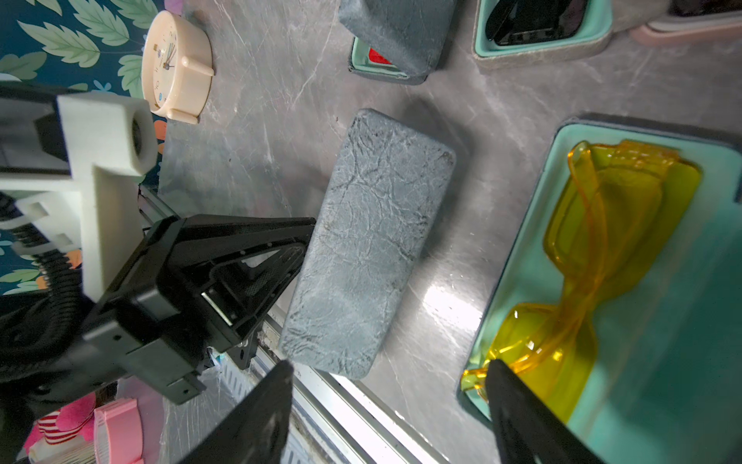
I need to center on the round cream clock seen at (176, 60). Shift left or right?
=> Pretty sure it's left.
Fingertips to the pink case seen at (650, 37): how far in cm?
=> Roughly 18 cm.
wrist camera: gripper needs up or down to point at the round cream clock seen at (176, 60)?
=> Up, toward the round cream clock seen at (176, 60).
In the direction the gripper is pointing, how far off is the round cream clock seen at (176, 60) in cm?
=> 30 cm along the approach axis.
